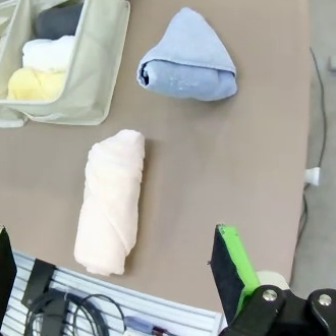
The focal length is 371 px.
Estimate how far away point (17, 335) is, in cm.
85.2
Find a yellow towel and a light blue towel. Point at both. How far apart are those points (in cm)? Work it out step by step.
Yellow towel: pixel (33, 84), depth ≈ 74.8 cm
Light blue towel: pixel (189, 62), depth ≈ 51.3 cm
Offset in the image plane ≈ 27.2 cm
Depth offset = 74.8 - 51.3 = 23.5 cm
Total distance = sqrt(offset in the image plane^2 + depth offset^2) = sqrt(27.2^2 + 23.5^2) = 35.9 cm
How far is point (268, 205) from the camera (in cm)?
51.1
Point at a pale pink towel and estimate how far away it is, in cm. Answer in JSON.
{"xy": [111, 201], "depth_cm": 58.0}
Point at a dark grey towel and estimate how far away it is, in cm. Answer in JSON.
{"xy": [56, 23], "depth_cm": 77.5}
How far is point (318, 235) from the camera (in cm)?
119.9
